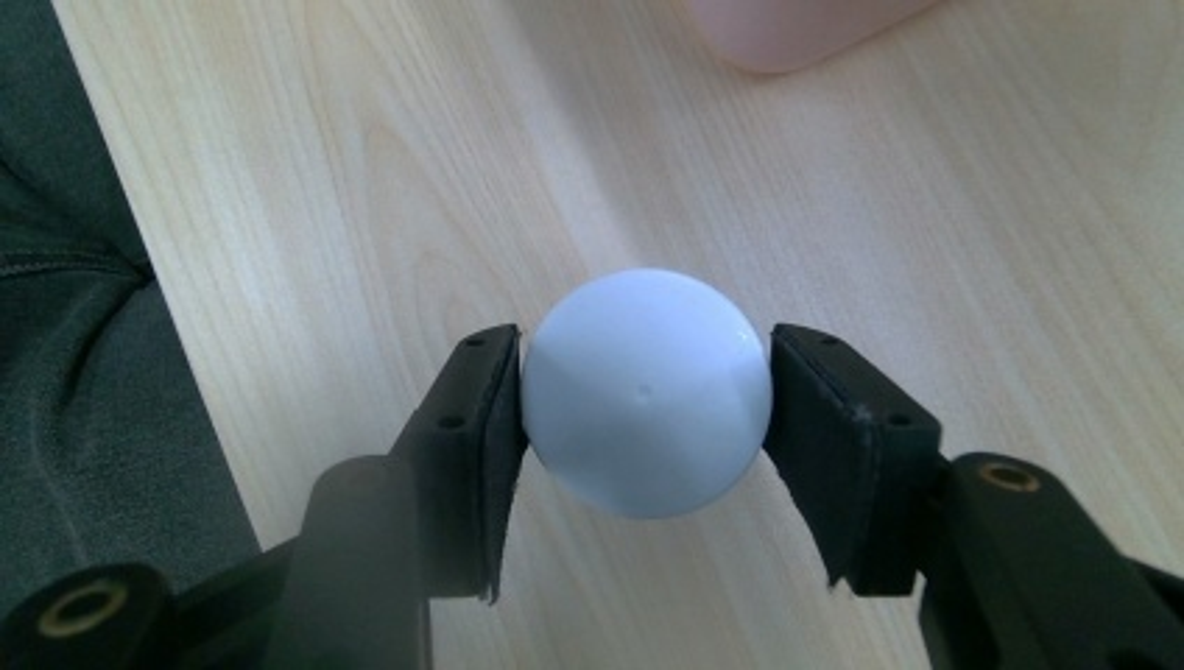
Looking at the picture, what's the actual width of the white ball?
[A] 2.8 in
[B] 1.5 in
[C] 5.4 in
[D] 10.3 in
[B]
